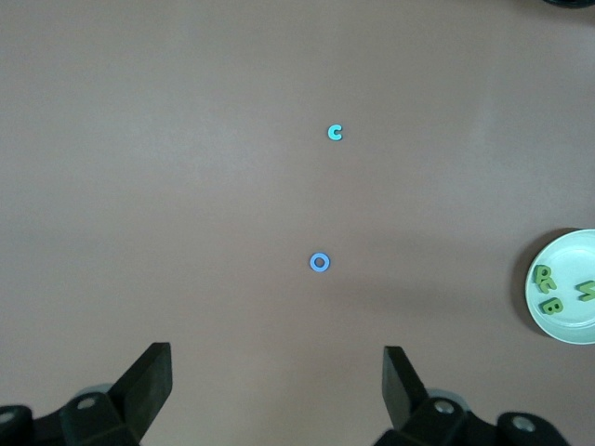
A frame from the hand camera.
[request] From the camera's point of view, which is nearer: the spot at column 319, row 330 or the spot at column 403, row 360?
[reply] The spot at column 403, row 360 is nearer.
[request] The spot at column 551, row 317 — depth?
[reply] I'd say 62.3 cm.
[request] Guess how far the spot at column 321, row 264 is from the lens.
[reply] It's 63.0 cm away.
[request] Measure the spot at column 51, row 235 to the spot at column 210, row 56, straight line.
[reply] It's about 42.1 cm.
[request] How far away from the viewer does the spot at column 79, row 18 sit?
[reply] Somewhere near 59.5 cm.
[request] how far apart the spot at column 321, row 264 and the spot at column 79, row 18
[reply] roughly 57.9 cm
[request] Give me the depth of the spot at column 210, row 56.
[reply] About 59.7 cm.
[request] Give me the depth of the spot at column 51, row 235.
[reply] Maybe 63.6 cm.
